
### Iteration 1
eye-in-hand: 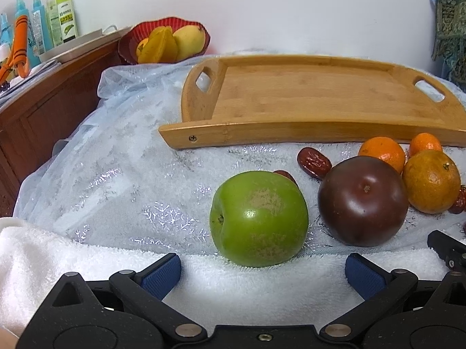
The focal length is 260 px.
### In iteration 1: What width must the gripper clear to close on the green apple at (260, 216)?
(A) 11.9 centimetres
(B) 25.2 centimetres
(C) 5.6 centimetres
C


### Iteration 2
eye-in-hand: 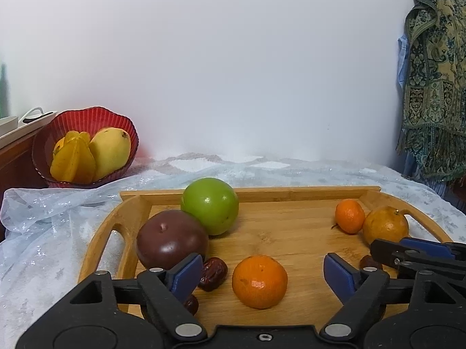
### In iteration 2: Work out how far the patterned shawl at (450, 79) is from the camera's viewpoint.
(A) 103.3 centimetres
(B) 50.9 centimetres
B

